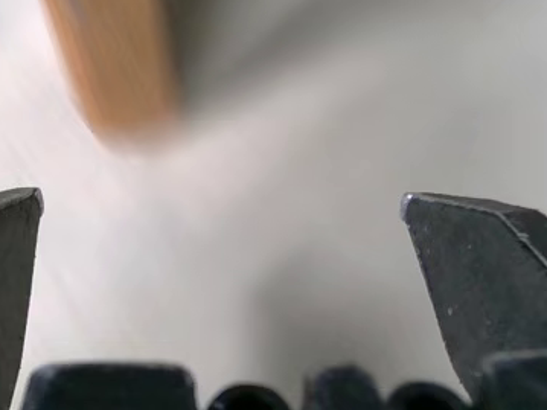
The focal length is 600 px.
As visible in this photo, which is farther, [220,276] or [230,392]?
[220,276]

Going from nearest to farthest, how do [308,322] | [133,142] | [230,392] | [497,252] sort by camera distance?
[230,392] → [497,252] → [308,322] → [133,142]

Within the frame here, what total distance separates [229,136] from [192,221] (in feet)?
0.09

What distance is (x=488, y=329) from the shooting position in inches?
3.36

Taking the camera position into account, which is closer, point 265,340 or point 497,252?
point 497,252

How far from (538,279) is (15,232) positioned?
0.07 m

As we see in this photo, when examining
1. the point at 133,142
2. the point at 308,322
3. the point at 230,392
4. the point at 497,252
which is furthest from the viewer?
the point at 133,142

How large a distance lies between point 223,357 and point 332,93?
0.07m

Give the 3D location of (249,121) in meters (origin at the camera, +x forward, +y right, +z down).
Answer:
(0.161, -0.007, -0.022)

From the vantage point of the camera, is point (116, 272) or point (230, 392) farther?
point (116, 272)

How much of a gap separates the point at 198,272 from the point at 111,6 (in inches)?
2.51

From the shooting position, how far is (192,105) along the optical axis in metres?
0.17

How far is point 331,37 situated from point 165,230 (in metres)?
0.07

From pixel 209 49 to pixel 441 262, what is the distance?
10.9 centimetres

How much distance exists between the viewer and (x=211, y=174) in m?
0.16

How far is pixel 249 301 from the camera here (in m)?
0.13

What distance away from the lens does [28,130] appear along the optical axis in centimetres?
19.2

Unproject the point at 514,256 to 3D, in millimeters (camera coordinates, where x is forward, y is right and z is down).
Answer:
(79, 29, 6)

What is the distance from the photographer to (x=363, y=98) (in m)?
0.15

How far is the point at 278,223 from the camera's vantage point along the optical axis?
0.462 feet

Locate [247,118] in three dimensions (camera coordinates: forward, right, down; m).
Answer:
(0.161, -0.007, -0.023)

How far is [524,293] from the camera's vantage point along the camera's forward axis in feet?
0.25

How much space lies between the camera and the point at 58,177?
17.6cm
